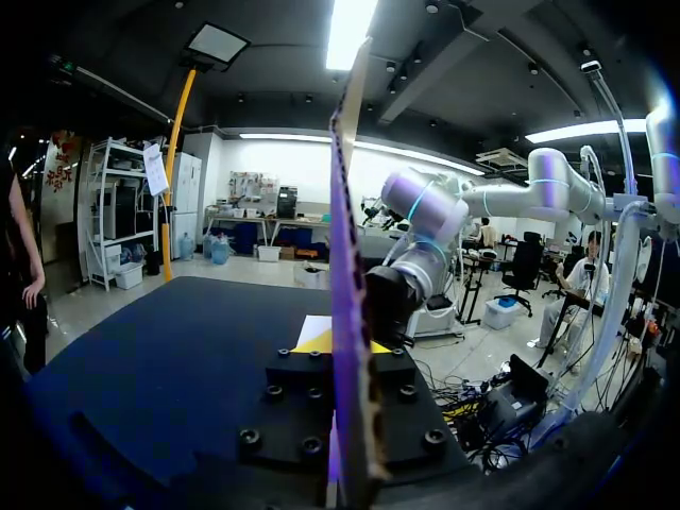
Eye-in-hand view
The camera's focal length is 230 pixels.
Q: Please compute the straight-line distance between the spot at pixel column 261, row 115 and the spot at pixel column 204, row 338. (in cm)
A: 494 cm
Q: Please compute the straight-line distance between the spot at pixel column 169, row 364 and the spot at pixel column 289, row 233. (in cm)
A: 431 cm
Q: Please compute the straight-line distance between the spot at pixel column 259, row 171 and the spot at pixel column 401, row 107. (in cm)
A: 324 cm
